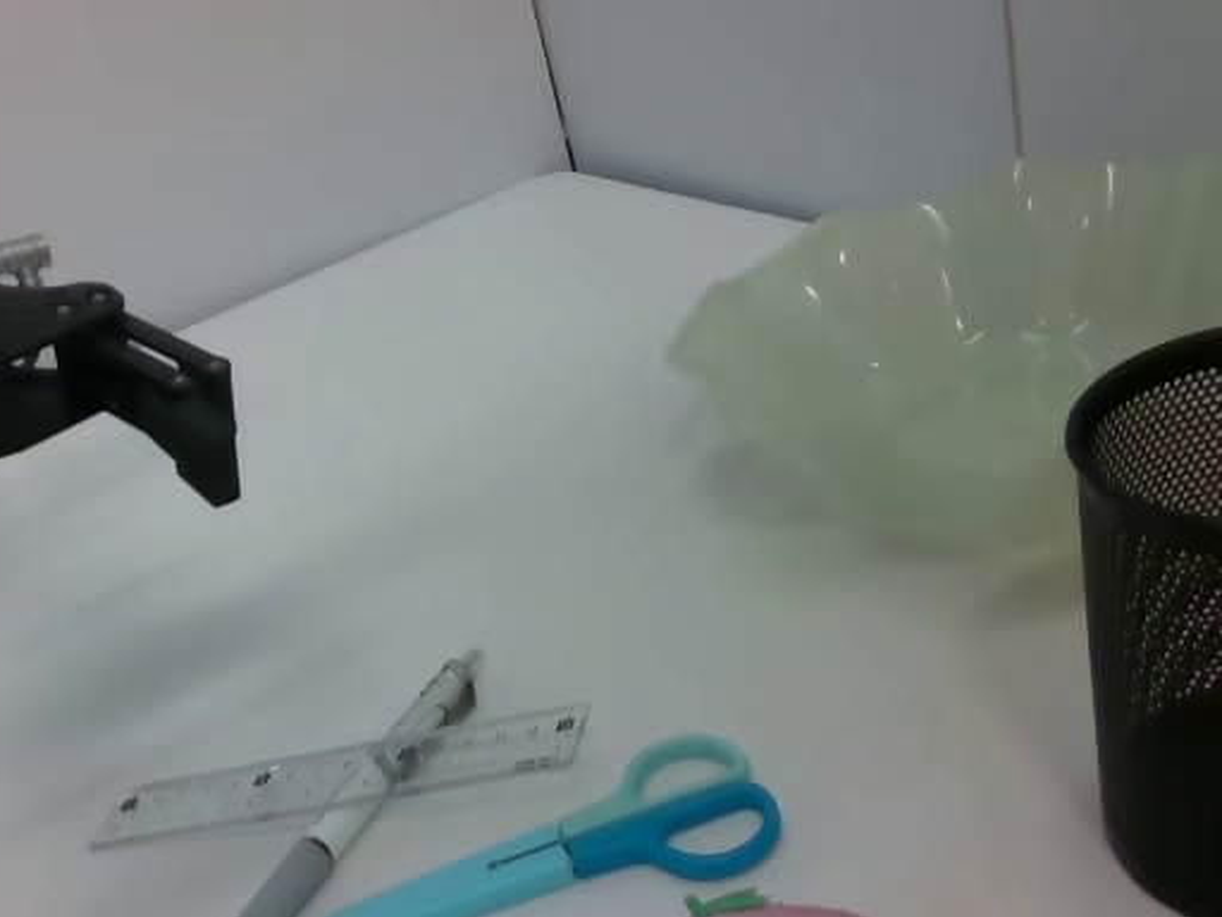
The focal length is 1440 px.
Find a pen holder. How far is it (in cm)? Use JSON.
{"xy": [1144, 431], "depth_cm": 31.1}
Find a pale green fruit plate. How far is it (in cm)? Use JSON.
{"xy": [905, 357], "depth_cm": 54.7}
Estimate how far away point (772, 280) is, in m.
0.548
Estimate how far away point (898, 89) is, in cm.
63.1
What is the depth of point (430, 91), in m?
0.878
